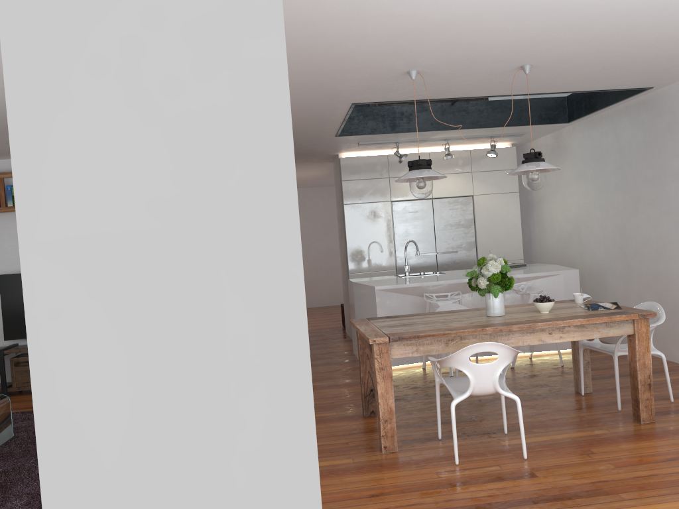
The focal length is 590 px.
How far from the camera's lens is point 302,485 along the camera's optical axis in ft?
5.72

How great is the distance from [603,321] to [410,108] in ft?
11.7

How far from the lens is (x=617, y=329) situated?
12.7 ft

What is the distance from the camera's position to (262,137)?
1.72 meters

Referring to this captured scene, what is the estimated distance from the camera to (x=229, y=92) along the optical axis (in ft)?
5.59

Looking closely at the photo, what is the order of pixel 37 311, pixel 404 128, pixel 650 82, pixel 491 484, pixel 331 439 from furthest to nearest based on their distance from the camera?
pixel 404 128, pixel 650 82, pixel 331 439, pixel 491 484, pixel 37 311

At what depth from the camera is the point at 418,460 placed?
354cm

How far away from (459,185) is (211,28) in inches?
256

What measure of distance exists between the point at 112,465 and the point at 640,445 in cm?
310

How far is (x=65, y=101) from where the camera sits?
1658 mm

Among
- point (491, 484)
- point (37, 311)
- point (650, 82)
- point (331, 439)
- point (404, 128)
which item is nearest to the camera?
point (37, 311)

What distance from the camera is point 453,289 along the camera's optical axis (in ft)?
19.6

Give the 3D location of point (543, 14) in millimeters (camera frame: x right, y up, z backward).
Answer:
(1120, 1316, -3229)

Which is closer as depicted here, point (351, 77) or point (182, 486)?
point (182, 486)

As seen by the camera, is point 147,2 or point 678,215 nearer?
point 147,2

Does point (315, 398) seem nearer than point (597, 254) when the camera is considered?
Yes

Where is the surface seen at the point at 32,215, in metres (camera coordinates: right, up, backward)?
(-0.86, 0.11, -1.65)

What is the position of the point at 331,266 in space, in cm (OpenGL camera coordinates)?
(-16, -24, -1235)

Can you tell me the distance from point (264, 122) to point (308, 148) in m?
5.57

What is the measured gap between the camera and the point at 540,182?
164 inches

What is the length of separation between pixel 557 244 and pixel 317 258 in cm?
579

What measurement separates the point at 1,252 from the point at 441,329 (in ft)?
16.6

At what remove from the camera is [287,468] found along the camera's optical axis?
5.70ft
